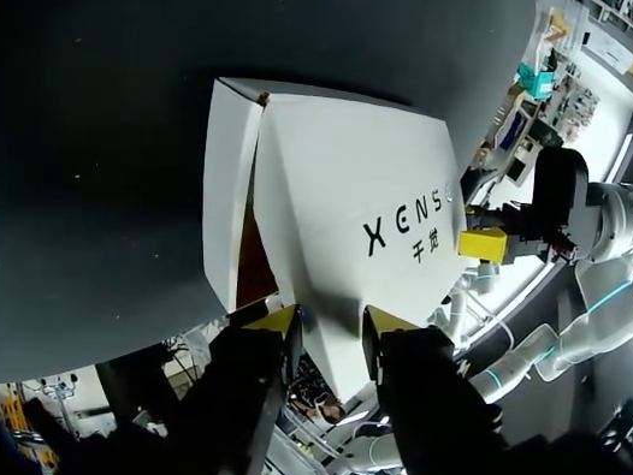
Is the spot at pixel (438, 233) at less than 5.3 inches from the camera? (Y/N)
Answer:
N
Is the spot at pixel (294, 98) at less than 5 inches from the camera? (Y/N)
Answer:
Y
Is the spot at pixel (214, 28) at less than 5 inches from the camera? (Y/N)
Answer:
Y
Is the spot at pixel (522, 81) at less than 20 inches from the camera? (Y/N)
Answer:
N
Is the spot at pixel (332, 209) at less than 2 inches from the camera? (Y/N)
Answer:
N
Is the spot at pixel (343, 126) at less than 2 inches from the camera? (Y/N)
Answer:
N
